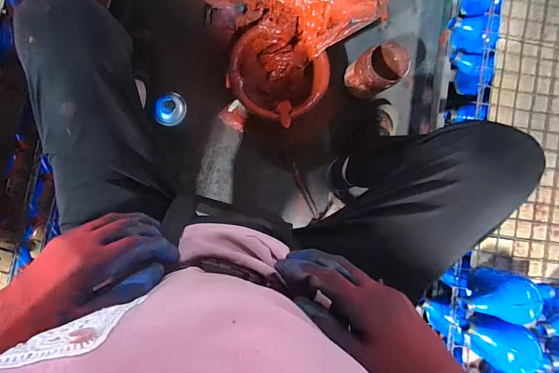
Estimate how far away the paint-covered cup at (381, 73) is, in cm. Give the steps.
Edges: (346, 88), (408, 52)
Real size ≈ 16.8 cm
Size in pixels = √((408 − 346)² + (88 − 52)²) = 72 px
Focal length ≈ 320 px
Distance from the camera = focal length × real size / size in pixels = 320 × 16.8 / 72 = 74.7 cm
